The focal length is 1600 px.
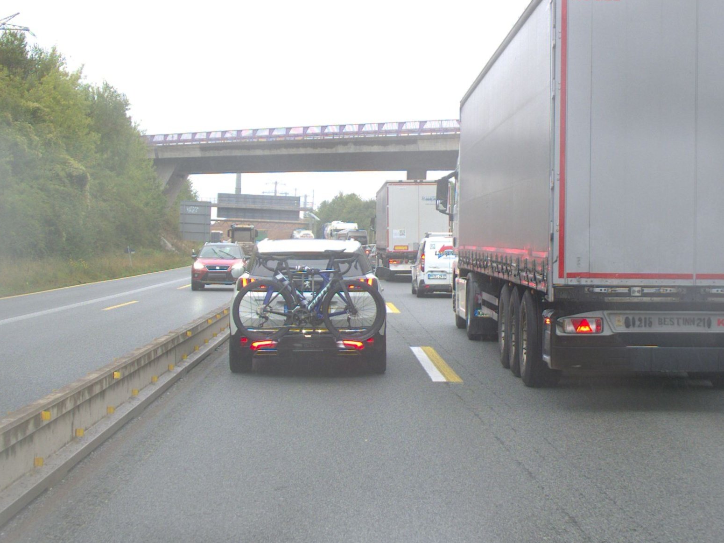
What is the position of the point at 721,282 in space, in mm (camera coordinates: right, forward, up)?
(3148, 13992, -98)

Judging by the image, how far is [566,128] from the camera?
14.0m

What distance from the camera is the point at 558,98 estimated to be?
551 inches

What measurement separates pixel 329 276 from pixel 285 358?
1.00m

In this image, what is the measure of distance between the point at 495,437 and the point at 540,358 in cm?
458

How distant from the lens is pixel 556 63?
45.9 feet

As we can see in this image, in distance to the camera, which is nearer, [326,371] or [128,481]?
[128,481]

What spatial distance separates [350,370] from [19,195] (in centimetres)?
4613

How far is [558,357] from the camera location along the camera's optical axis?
14.1 metres

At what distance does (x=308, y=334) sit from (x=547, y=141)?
4.55 m

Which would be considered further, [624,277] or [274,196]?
[274,196]

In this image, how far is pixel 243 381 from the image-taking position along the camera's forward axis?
17.0 metres

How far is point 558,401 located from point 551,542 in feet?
19.7

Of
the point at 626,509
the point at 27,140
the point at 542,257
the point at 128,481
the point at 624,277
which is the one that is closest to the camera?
the point at 626,509

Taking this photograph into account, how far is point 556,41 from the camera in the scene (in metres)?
14.0

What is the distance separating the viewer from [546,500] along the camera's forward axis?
9.55m

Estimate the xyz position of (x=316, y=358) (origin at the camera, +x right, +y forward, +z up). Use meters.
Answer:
(-0.50, 17.73, -0.96)

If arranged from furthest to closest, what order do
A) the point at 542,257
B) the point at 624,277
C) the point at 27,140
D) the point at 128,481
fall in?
the point at 27,140
the point at 542,257
the point at 624,277
the point at 128,481

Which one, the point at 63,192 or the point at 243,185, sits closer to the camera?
the point at 243,185

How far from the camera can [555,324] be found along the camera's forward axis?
46.4 feet

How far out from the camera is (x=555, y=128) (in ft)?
46.2

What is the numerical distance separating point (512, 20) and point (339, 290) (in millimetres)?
4009

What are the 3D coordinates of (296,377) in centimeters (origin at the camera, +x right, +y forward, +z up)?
(-71, 1730, -113)
